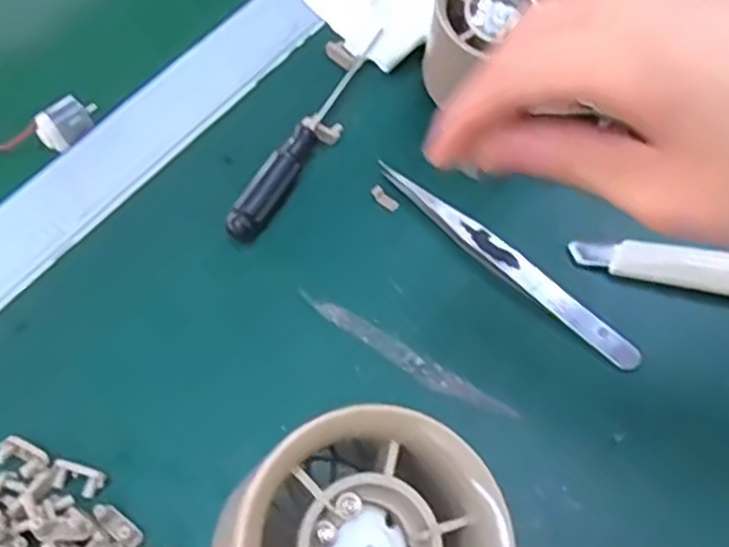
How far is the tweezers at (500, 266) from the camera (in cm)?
30.6
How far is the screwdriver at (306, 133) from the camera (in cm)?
34.7
